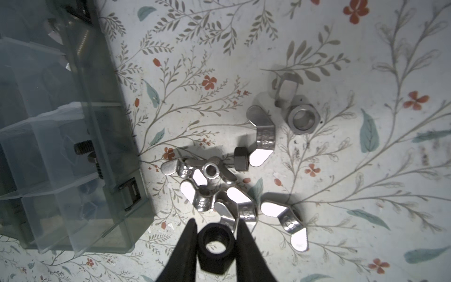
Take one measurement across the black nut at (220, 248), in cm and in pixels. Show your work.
Real size ≈ 1.8 cm
Endpoints: (198, 248), (235, 248)
Size in the image = 235 - 198 = 37 px
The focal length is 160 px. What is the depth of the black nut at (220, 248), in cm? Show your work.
Depth = focal length * real size / size in the image = 160 * 1.8 / 37 = 7.8 cm
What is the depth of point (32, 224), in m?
0.196
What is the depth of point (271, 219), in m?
0.167
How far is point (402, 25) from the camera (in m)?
0.115
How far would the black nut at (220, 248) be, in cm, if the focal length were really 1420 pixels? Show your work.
Depth = focal length * real size / size in the image = 1420 * 1.8 / 37 = 69.1 cm
